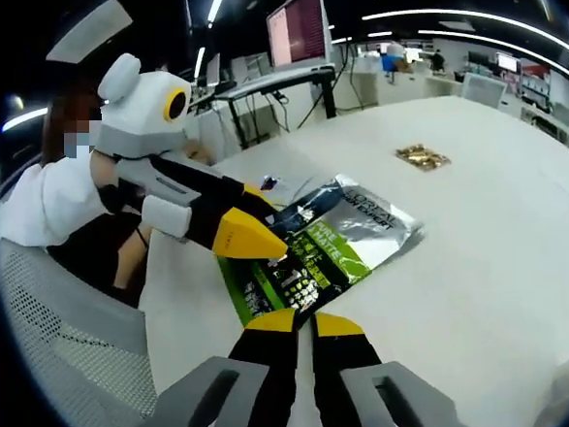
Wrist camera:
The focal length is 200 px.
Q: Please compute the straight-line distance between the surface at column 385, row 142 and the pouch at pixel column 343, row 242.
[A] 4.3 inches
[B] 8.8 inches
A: B
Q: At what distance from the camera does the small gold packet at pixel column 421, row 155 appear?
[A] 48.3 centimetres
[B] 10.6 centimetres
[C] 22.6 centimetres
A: C
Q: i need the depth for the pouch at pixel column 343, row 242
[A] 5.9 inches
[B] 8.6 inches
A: A
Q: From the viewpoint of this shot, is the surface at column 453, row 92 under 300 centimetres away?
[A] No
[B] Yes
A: B
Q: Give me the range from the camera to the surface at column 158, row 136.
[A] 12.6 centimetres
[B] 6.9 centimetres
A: A
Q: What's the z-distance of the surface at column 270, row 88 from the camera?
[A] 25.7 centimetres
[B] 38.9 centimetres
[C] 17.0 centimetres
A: B
